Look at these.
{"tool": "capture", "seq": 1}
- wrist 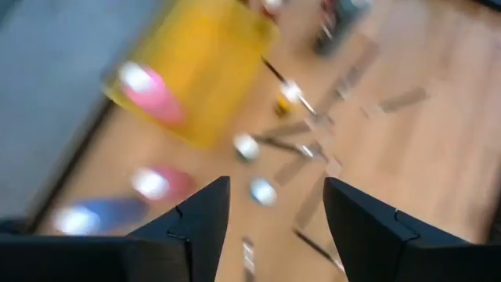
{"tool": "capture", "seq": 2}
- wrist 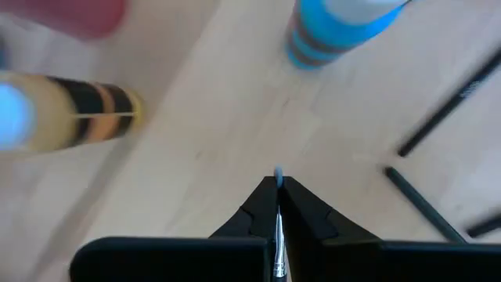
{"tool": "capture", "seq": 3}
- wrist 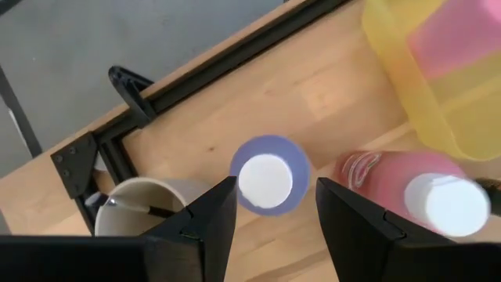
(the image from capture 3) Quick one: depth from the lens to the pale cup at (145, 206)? The camera is 22.5 cm from the pale cup at (145, 206).
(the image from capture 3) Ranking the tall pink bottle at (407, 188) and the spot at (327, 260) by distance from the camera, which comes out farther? The farther one is the spot at (327, 260).
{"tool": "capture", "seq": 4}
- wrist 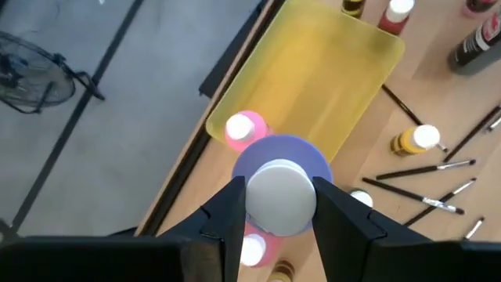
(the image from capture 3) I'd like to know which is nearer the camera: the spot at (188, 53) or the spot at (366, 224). The spot at (366, 224), I think.
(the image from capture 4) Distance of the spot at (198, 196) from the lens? Roughly 44.3 cm.
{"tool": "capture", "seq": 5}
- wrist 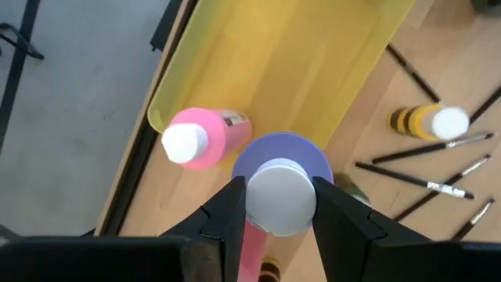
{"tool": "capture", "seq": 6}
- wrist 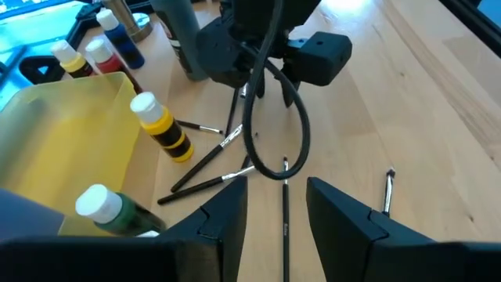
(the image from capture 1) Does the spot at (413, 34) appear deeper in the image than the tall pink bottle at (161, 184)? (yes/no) yes
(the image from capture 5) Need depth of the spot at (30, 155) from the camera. It's about 137.5 cm away.
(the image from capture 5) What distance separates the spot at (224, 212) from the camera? That's 7.2 cm.
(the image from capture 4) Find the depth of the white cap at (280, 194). Approximately 9.5 cm.
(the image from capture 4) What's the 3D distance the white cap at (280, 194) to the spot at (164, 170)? Somewhere around 139.5 cm.
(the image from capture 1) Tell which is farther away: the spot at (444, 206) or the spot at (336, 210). The spot at (444, 206) is the farther one.
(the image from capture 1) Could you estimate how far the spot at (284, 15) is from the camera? 51.3 cm.
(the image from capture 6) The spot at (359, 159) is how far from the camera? 28.7 cm or so.
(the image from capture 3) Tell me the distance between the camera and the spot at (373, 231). That's 6.4 cm.
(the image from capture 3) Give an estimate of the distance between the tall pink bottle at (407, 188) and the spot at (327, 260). 17.8 cm or so.
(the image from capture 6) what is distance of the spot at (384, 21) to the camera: Roughly 42.0 cm from the viewpoint.
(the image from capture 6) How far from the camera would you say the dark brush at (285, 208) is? Approximately 26.7 cm.
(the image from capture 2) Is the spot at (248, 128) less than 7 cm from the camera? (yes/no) no
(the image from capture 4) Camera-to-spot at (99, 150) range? I'd estimate 150.8 cm.
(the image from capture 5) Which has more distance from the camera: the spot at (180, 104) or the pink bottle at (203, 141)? the spot at (180, 104)
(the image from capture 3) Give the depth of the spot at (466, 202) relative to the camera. Depth: 11.5 cm.
